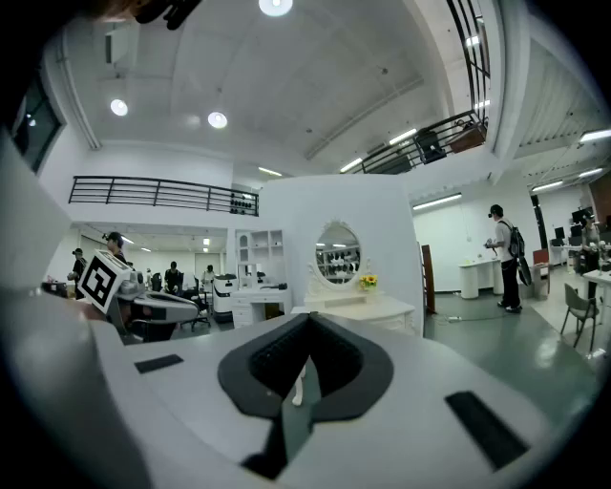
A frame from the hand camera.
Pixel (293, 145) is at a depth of 392 centimeters.
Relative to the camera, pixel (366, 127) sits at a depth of 322 centimeters.
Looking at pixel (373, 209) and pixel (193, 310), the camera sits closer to pixel (193, 310).
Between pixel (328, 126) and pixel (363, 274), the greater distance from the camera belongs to pixel (328, 126).
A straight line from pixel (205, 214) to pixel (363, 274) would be 342 centimeters long.
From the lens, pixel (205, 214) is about 289 centimeters away.
